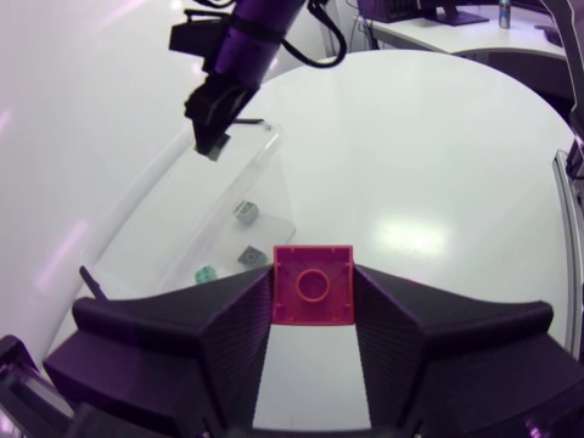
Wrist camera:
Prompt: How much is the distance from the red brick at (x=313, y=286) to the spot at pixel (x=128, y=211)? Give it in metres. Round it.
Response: Roughly 0.34 m.

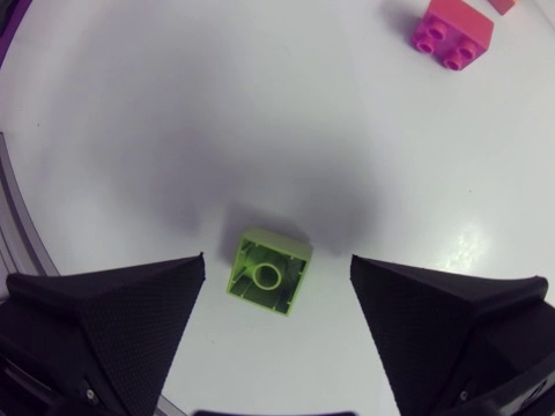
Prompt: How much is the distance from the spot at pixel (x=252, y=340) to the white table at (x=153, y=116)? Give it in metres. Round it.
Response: Roughly 0.15 m.

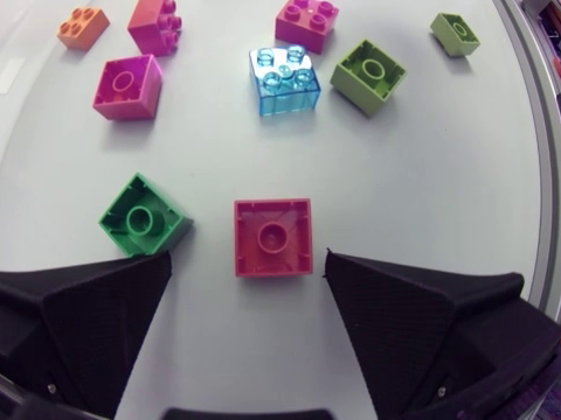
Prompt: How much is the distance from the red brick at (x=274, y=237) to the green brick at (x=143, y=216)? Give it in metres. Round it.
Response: Roughly 0.06 m.

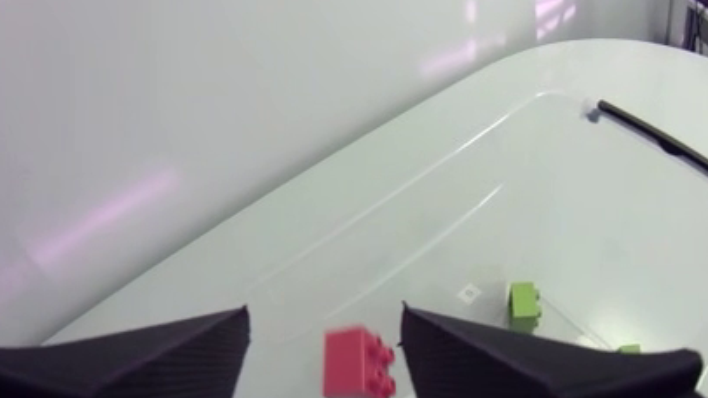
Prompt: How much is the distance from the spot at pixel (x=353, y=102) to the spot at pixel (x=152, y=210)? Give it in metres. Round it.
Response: Roughly 0.29 m.

